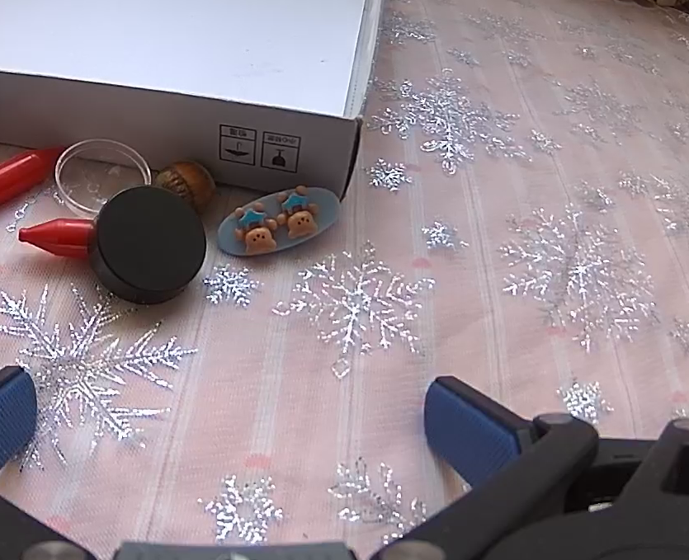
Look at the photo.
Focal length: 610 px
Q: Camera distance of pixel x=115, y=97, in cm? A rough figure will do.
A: Pixel x=115, y=97 has a depth from the camera of 18 cm.
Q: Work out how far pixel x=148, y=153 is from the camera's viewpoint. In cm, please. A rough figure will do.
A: Pixel x=148, y=153 lies at roughly 20 cm from the camera.
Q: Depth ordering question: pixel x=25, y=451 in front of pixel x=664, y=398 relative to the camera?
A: Yep
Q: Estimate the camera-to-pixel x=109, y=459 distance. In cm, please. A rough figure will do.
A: From where the picture was taken, pixel x=109, y=459 is about 14 cm away.
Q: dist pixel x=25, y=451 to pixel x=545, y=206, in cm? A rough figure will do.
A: As the crow flies, pixel x=25, y=451 to pixel x=545, y=206 is 20 cm.
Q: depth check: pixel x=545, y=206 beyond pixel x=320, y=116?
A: Yep
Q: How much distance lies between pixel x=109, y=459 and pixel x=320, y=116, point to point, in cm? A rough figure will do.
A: Going straight from pixel x=109, y=459 to pixel x=320, y=116 covers 12 cm.
